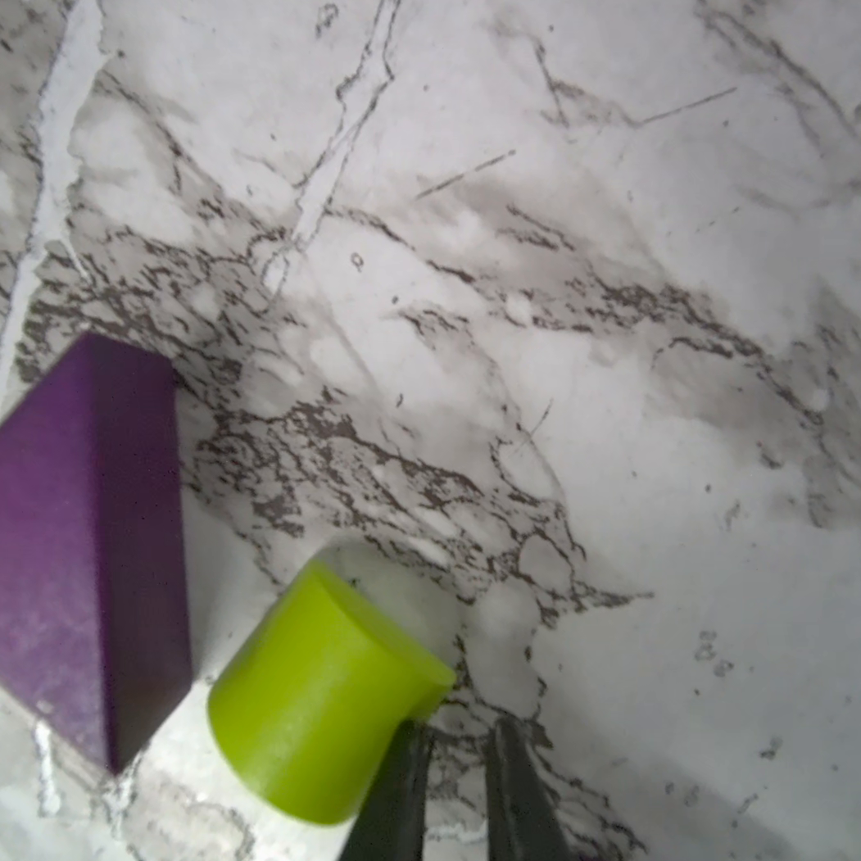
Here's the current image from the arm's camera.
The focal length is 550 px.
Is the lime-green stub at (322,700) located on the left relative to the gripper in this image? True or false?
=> True.
